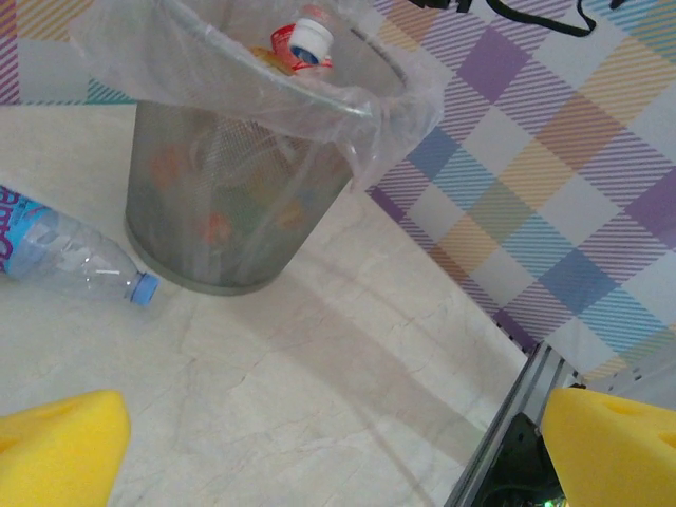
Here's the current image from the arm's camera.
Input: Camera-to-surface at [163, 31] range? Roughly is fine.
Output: approx. 29 centimeters
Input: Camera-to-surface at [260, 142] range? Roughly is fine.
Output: approx. 33 centimeters
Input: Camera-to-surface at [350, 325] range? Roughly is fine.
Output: approx. 55 centimeters
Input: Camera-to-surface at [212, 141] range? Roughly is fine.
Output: approx. 34 centimeters
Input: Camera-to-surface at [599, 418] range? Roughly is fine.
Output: approx. 8 centimeters
